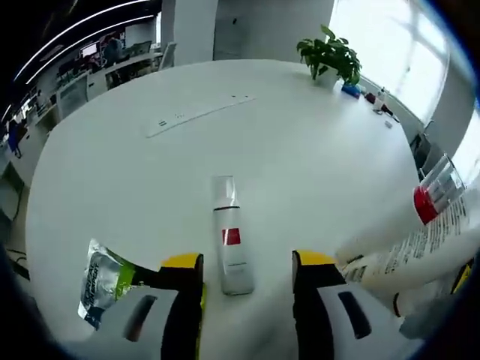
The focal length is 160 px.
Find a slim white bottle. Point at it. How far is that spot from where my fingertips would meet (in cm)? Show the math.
Where the fingertips would meet: at (239, 240), depth ≈ 12.4 cm
Slim white bottle: at (234, 266), depth ≈ 11.7 cm
Ahead = object depth - fingertip depth = 11.7 - 12.4 = -0.7 cm
Right of the fingertips ≈ -0.5 cm
Down from the fingertips ≈ 2.2 cm
Straight-line distance = sqrt(ahead^2 + right^2 + down^2) = sqrt((-0.7)^2 + (-0.5)^2 + 2.2^2) = 2.4 cm
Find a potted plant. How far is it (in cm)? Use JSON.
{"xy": [331, 60], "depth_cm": 51.3}
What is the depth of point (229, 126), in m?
0.28
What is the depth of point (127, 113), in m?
0.30
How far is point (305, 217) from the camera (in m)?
0.18
